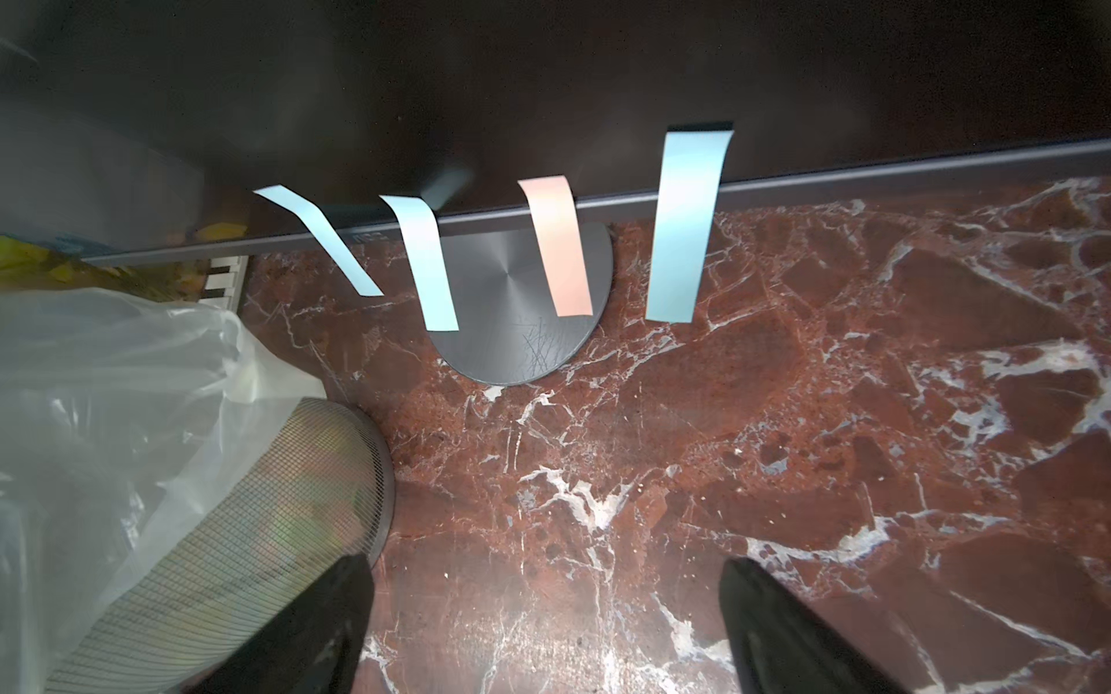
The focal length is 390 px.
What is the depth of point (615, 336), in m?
0.34
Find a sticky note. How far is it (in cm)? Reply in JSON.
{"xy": [692, 150], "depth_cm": 12.7}
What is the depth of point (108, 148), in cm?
16.0
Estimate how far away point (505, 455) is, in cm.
35.3
